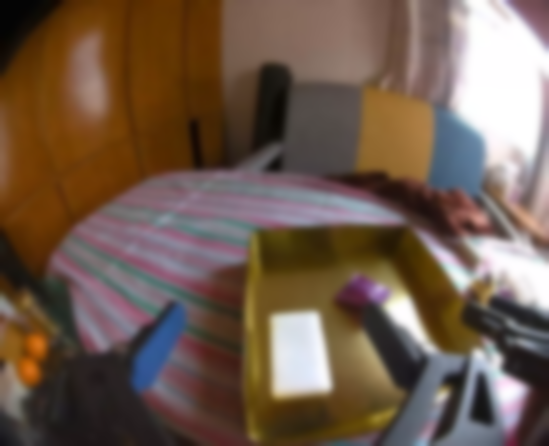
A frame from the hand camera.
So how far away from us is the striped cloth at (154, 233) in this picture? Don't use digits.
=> thirty-nine centimetres
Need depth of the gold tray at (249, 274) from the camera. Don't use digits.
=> twenty-five centimetres
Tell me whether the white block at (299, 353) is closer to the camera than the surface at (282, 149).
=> yes
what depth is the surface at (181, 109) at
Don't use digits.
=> eighty-six centimetres
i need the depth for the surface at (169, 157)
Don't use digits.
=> eighty-nine centimetres
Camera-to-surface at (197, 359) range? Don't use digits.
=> twenty centimetres
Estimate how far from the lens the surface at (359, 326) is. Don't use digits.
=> twenty-four centimetres
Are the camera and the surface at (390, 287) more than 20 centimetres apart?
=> yes
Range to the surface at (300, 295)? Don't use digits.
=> twenty-eight centimetres
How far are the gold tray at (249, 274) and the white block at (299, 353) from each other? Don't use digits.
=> eleven centimetres
